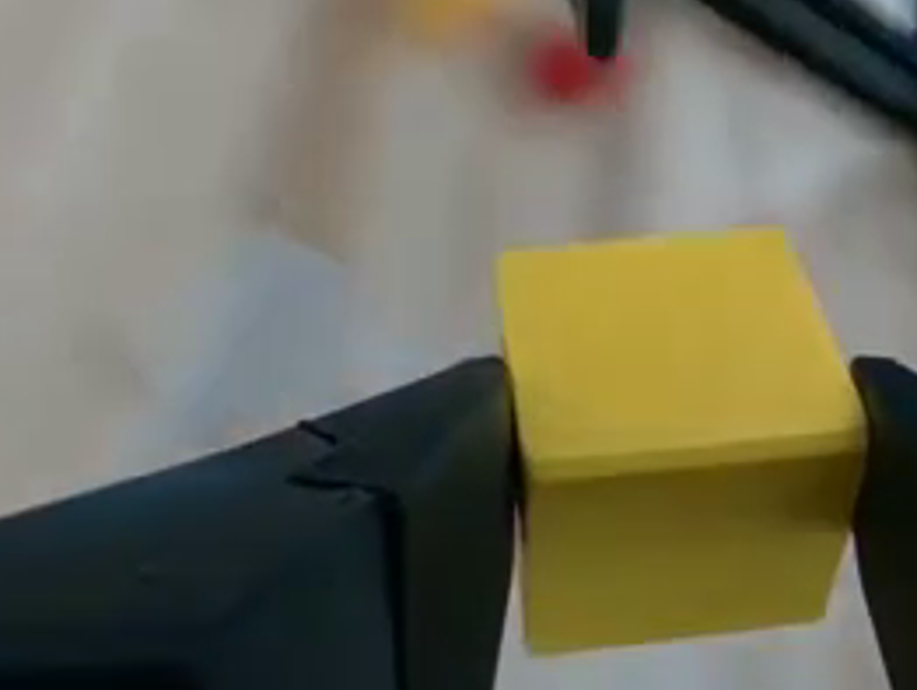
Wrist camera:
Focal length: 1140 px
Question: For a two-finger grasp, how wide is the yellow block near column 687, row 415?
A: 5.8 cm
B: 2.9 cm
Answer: B: 2.9 cm

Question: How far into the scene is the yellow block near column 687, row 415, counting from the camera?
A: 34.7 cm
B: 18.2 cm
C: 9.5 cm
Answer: C: 9.5 cm

